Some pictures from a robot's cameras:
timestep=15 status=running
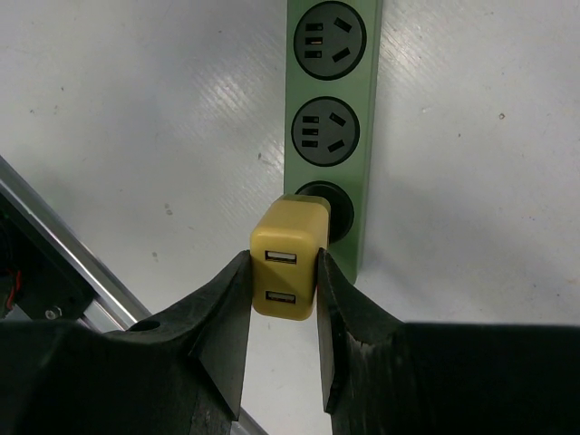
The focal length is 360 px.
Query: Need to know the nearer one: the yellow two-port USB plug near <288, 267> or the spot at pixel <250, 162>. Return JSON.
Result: {"estimate": "yellow two-port USB plug near <288, 267>"}
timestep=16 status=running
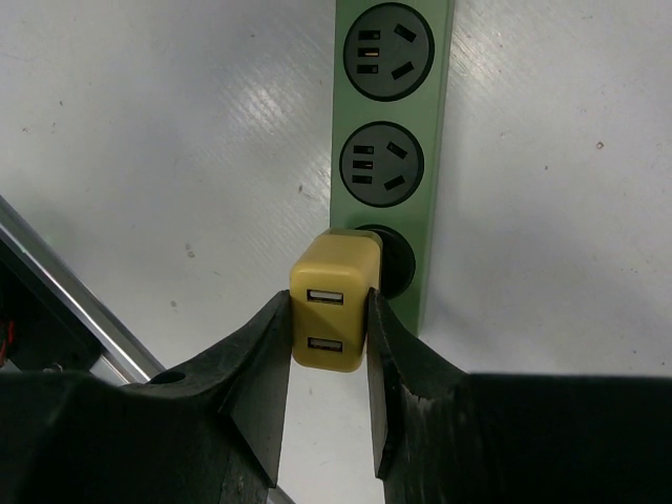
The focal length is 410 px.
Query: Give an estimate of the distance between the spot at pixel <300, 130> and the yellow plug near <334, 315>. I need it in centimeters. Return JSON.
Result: {"estimate_cm": 11.5}
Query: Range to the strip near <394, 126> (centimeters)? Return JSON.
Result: {"estimate_cm": 16.8}
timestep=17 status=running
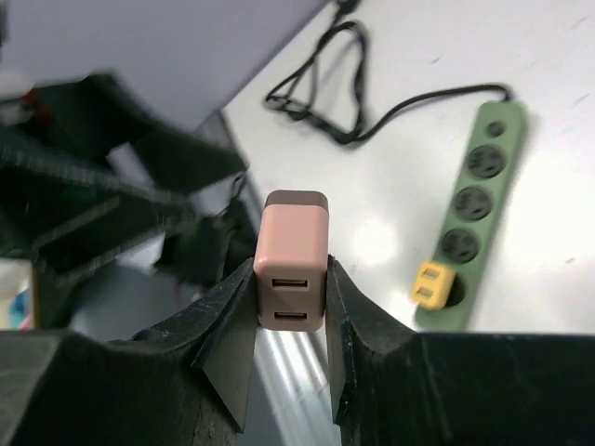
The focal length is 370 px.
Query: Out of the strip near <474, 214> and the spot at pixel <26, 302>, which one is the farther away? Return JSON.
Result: {"estimate": "spot at pixel <26, 302>"}
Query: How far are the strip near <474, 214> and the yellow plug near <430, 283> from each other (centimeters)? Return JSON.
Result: {"estimate_cm": 9.2}
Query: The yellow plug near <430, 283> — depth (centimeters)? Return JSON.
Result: {"estimate_cm": 32.6}
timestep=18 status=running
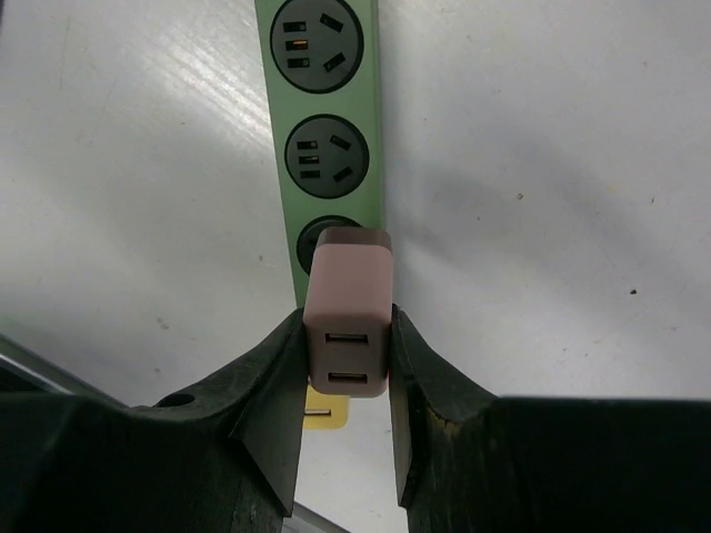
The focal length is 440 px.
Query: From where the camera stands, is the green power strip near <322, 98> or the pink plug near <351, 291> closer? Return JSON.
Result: {"estimate": "pink plug"}
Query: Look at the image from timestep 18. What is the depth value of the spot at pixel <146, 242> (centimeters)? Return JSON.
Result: {"estimate_cm": 24.8}
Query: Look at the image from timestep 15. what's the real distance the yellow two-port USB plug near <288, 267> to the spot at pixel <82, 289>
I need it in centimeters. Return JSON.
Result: {"estimate_cm": 24.4}
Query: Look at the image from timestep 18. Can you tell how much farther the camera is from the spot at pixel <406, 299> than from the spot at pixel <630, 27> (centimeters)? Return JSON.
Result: {"estimate_cm": 6.9}
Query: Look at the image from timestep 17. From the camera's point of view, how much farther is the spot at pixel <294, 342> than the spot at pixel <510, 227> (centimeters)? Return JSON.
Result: {"estimate_cm": 11.2}
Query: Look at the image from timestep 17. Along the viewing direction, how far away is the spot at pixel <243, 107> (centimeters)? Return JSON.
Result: {"estimate_cm": 63.9}
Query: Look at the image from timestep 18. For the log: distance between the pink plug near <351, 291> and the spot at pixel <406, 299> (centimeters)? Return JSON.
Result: {"estimate_cm": 12.4}
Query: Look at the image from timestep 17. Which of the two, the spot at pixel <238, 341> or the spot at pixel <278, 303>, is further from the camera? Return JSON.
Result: {"estimate": "spot at pixel <278, 303>"}
